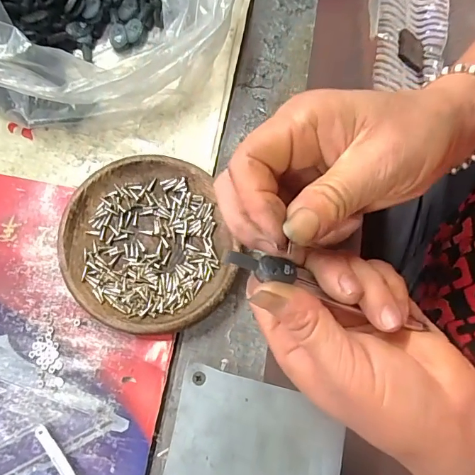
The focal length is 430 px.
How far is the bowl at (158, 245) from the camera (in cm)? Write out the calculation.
Endpoints: (57, 245), (234, 245)
Real span ≈ 11.5 cm
Span in pixels = 234 - 57 = 177 px
Depth = focal length * real span / span in pixels = 430 * 11.5 / 177 = 27.9 cm
